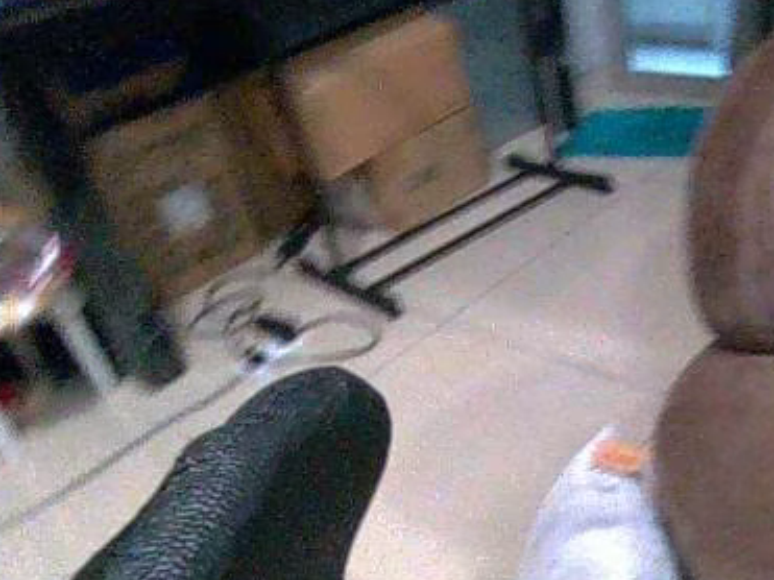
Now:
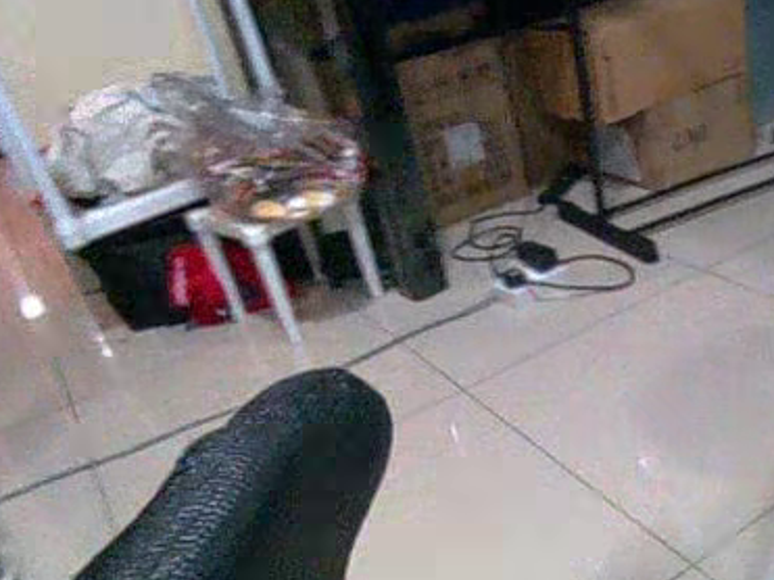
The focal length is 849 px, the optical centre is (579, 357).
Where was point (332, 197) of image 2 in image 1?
[31, 305]
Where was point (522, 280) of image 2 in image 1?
[263, 358]
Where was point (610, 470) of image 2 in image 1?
[367, 558]
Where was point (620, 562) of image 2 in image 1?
out of view
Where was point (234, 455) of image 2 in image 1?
on the gripper
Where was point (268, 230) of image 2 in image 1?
out of view
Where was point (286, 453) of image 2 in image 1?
on the gripper
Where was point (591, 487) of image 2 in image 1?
out of view
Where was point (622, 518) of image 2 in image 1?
out of view
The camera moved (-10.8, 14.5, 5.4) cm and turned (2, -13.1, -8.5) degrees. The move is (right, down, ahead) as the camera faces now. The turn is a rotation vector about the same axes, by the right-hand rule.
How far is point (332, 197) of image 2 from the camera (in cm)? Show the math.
In image 1: (31, 305)
Lens distortion: small
With the camera's turn undone = (31, 305) rotated by (-2, 13.1, 8.5) degrees = (284, 280)
Disparity in y = 280 - 197 = 83 px
Pixels from centre = 280 - 357 = -77 px
Depth = (focal length * move down - pixels from centre * move ahead) / disparity = (849 * 14.5 - (-77) * 5.4) / 83 = (12310.5 - (-415.8)) / 83 = 12726.3 / 83 = 153.3 cm
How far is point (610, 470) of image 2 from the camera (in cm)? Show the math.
In image 1: (367, 558)
Lens distortion: small
With the camera's turn undone = (367, 558) rotated by (-2, 13.1, 8.5) degrees = (535, 564)
Disparity in y = 564 - 470 = 94 px
Pixels from centre = 564 - 357 = 207 px
Depth = (focal length * move down - pixels from centre * move ahead) / disparity = (849 * 14.5 - 207 * 5.4) / 94 = (12310.5 - 1117.8) / 94 = 11192.7 / 94 = 119.1 cm
